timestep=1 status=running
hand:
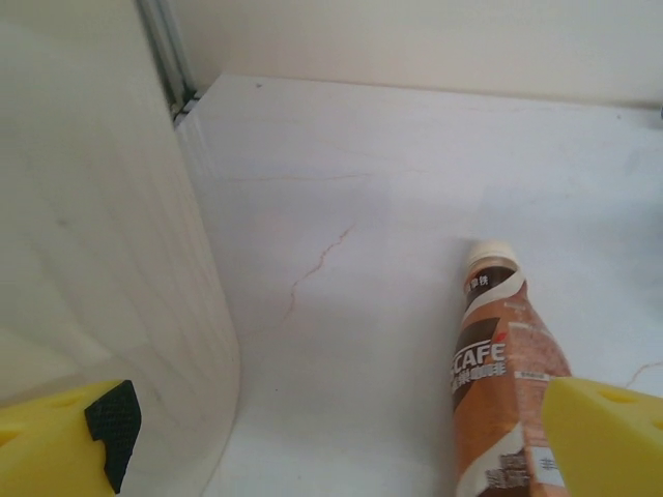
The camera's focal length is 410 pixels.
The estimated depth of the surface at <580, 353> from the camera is 24.9 centimetres.
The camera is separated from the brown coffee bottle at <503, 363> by 19.1 centimetres.
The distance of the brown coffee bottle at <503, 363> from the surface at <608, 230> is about 19.1 centimetres.
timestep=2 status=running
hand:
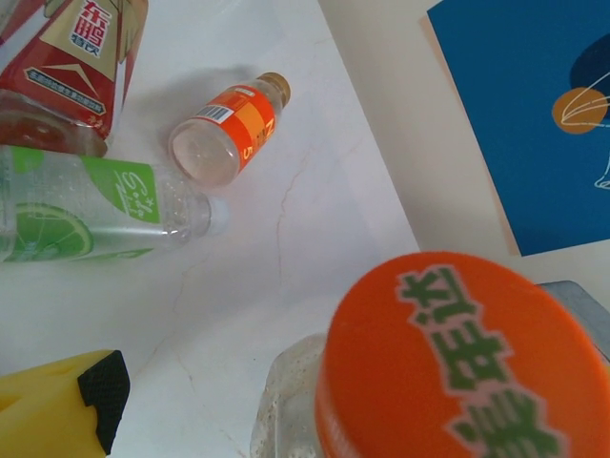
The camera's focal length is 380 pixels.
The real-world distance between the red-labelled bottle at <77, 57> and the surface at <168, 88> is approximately 12.5 centimetres.
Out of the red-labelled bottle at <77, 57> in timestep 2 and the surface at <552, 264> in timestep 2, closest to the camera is the red-labelled bottle at <77, 57> in timestep 2.
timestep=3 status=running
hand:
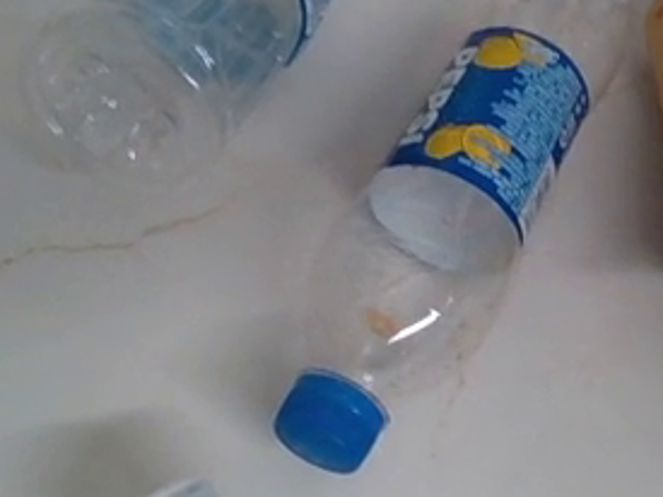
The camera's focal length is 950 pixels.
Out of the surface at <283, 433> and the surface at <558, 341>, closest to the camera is the surface at <283, 433>.
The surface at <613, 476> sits 34.7 centimetres from the camera.
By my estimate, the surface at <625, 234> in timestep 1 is 30.8 centimetres from the camera.
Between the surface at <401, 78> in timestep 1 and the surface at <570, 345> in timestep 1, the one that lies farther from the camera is the surface at <401, 78> in timestep 1.
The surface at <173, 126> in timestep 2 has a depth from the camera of 32.1 centimetres.
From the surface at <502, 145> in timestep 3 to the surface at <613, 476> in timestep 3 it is 13.2 centimetres.
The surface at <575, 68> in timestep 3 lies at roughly 35.0 centimetres from the camera.
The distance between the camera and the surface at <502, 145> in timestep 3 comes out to 32.2 centimetres.
